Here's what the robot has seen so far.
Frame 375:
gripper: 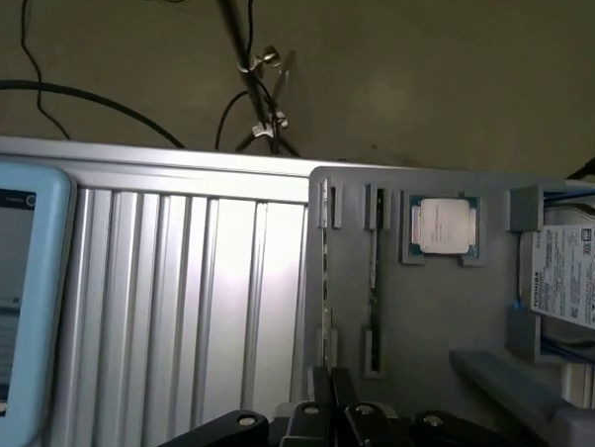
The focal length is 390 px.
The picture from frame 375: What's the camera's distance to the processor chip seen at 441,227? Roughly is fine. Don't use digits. Thirty centimetres.
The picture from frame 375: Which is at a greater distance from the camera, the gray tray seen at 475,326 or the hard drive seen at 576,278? The gray tray.
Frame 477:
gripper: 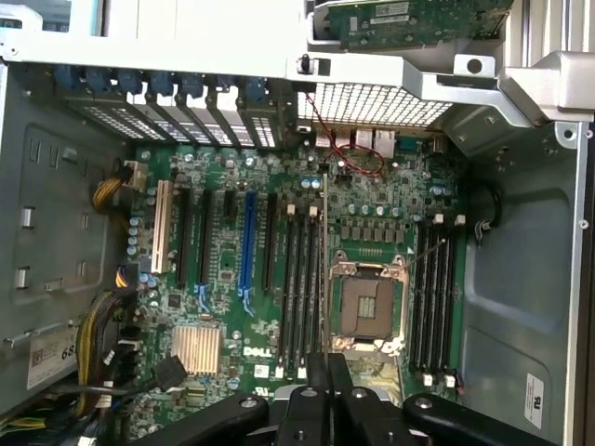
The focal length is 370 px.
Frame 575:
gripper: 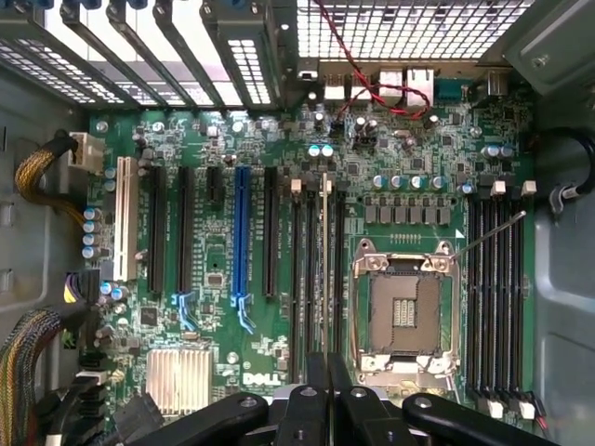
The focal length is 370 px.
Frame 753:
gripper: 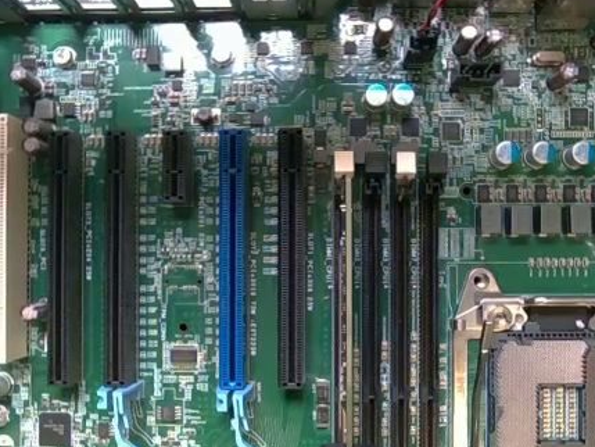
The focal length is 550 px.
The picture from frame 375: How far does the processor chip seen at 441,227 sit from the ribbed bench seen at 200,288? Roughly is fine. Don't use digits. Twenty centimetres.
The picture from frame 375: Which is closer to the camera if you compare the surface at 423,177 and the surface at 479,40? The surface at 423,177.
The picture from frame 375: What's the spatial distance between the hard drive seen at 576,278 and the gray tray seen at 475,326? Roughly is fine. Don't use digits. Nine centimetres.
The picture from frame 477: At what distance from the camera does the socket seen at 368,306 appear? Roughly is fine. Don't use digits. Thirty-five centimetres.
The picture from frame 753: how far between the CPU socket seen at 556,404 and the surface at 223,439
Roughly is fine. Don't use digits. Twelve centimetres.
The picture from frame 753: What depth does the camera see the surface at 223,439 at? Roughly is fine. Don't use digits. Nineteen centimetres.
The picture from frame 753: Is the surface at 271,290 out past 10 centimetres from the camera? Yes.
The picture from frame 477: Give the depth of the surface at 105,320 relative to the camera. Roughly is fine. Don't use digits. Twenty-seven centimetres.
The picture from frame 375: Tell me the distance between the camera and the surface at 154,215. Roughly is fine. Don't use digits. Thirty-two centimetres.
